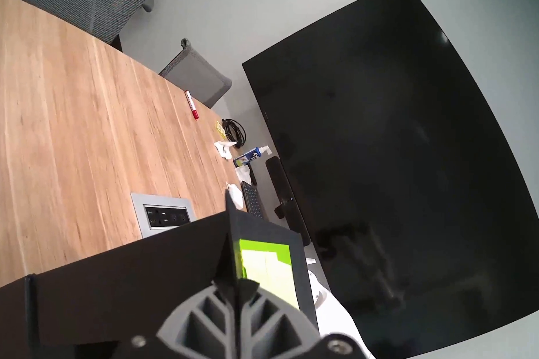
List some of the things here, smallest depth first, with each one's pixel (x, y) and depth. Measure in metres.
1. gray office chair: [188, 70]; 1.140 m
2. white crumpled tissue: [236, 194]; 1.199 m
3. black keyboard: [253, 205]; 1.352 m
4. white crumpled tissue: [243, 172]; 1.433 m
5. coiled black cable: [234, 132]; 1.522 m

